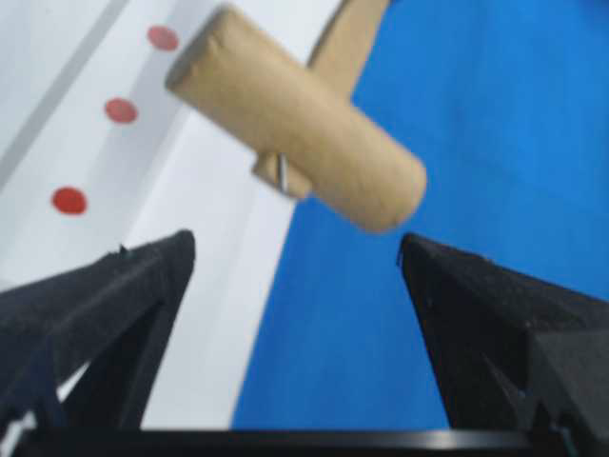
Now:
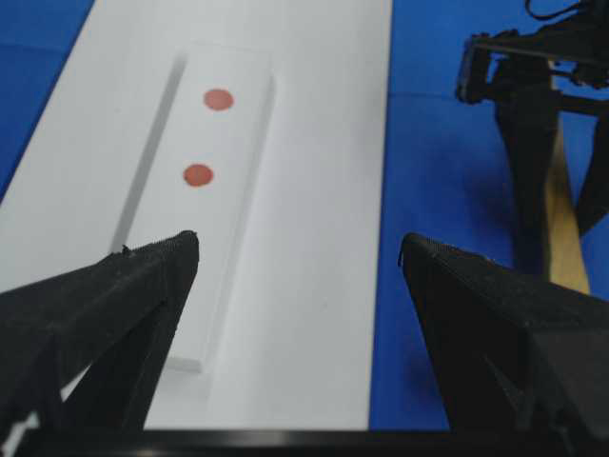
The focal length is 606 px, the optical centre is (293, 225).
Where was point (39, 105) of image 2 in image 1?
out of view
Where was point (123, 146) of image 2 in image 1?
[41, 61]
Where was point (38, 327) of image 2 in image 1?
on the gripper
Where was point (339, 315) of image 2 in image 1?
[221, 303]
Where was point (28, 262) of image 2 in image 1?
out of view
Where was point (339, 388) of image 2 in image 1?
[202, 377]
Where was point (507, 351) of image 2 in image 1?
on the gripper
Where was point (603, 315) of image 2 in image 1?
on the gripper
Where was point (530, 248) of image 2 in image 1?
hidden
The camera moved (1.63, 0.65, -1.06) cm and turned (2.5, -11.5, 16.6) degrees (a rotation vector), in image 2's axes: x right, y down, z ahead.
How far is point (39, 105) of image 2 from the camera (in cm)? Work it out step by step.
Same point in image 1: out of view, so can't triangulate
Estimated depth ≈ 39.6 cm
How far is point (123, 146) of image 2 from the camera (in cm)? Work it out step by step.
Same point in image 1: (41, 61)
Lens distortion: small
Without the rotation = (41, 61) rotated by (-2.5, 11.5, -16.6) degrees = (145, 154)
Disparity in x = 145 − 123 = 22 px
Pixels from centre = 145 − 293 = -148 px
Depth = (focal length × move right − pixels from centre × move ahead) / disparity = (606 × 1.63 − (-148) × (-1.06)) / 22 = (987.78 − 156.88) / 22 = 830.9 / 22 = 37.8 cm
